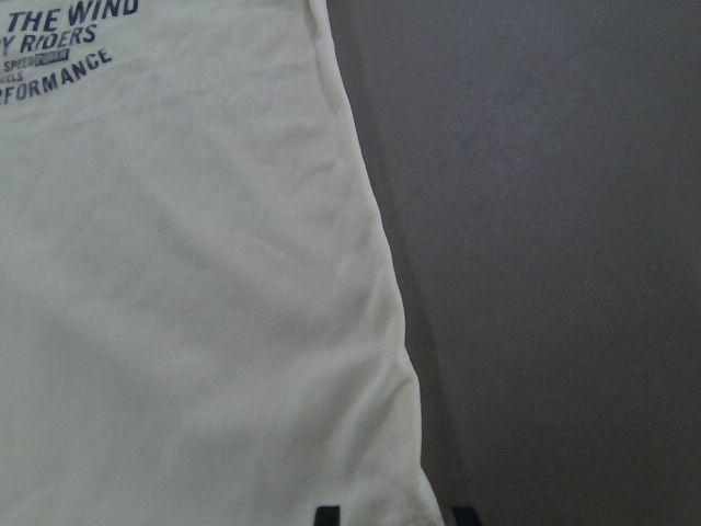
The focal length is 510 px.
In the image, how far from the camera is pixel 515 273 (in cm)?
18.7

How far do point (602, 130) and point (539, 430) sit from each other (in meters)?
0.122

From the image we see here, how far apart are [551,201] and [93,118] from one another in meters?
0.208

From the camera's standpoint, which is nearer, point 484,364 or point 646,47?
point 484,364

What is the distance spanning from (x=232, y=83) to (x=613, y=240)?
0.176 metres

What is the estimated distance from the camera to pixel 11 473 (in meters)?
0.179

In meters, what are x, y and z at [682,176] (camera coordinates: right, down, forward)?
(0.127, -0.032, 0.194)

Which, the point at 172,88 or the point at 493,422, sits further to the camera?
the point at 172,88

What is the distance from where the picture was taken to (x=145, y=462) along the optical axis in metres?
0.175

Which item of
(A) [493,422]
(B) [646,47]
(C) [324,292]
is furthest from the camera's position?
(B) [646,47]

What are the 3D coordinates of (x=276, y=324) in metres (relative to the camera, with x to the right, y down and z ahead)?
(-0.028, 0.024, 0.188)

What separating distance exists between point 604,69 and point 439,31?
7.4cm

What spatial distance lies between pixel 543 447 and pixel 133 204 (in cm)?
18.5

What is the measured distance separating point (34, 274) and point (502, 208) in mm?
192

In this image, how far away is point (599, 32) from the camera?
224mm

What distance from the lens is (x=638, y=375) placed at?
169 millimetres

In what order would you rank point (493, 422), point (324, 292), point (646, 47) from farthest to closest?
point (646, 47) > point (324, 292) > point (493, 422)

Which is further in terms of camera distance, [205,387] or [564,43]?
[564,43]

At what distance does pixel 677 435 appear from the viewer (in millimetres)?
161

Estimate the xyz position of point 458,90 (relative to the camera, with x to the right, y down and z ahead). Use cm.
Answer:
(4.7, -7.5, 22.2)

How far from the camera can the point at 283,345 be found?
185 mm

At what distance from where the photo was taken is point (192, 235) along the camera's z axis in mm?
207

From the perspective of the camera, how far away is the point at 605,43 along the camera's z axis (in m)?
0.222
